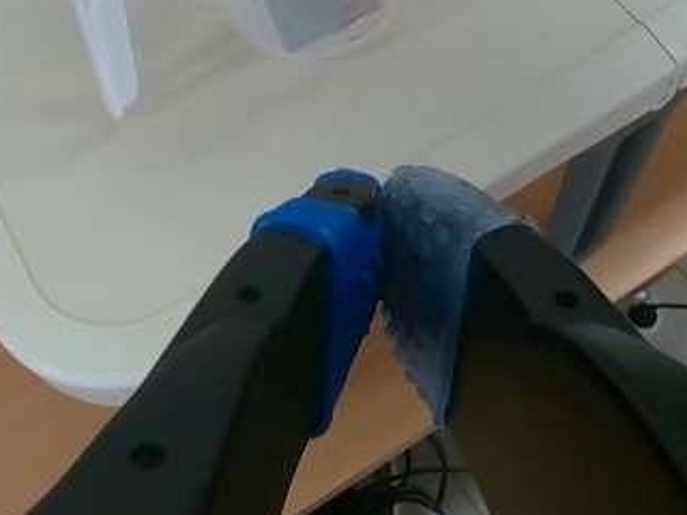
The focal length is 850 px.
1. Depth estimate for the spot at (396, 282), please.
12.5 cm
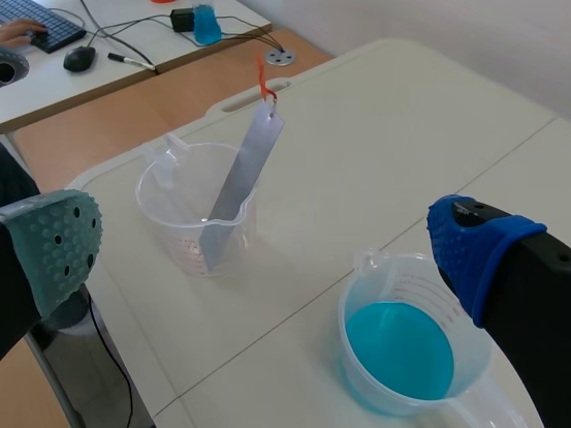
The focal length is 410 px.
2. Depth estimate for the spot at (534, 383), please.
7.7 cm
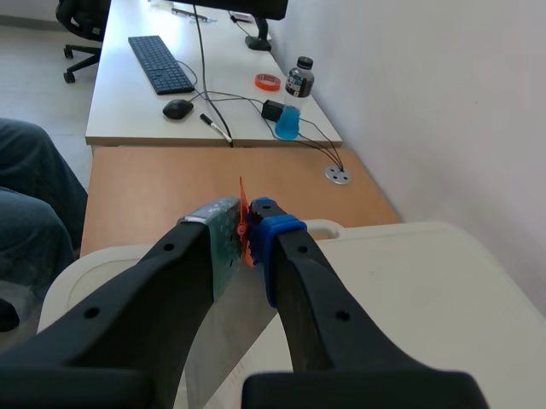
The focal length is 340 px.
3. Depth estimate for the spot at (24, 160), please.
100.2 cm
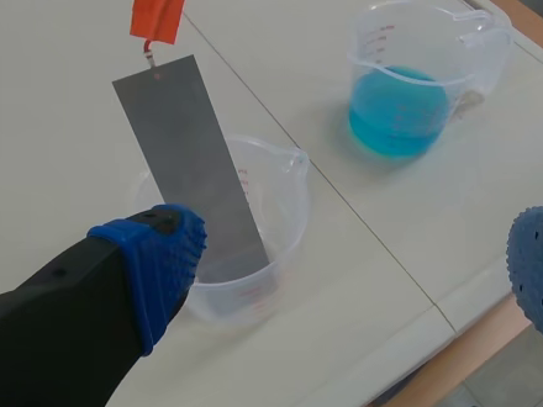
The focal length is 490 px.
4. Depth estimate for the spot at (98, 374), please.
9.0 cm
